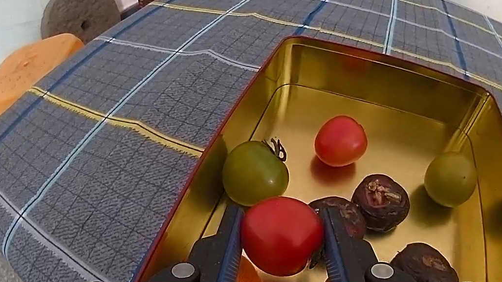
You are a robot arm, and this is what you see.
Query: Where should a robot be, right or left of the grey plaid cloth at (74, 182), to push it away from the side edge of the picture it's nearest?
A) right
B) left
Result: B) left
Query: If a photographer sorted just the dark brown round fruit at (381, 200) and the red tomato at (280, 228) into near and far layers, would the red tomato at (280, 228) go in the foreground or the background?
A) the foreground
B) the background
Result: A) the foreground
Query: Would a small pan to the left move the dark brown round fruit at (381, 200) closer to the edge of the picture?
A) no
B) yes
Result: B) yes
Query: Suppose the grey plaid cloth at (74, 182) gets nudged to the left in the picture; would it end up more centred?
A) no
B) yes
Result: A) no
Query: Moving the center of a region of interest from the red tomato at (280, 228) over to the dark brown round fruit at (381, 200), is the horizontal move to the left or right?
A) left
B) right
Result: B) right
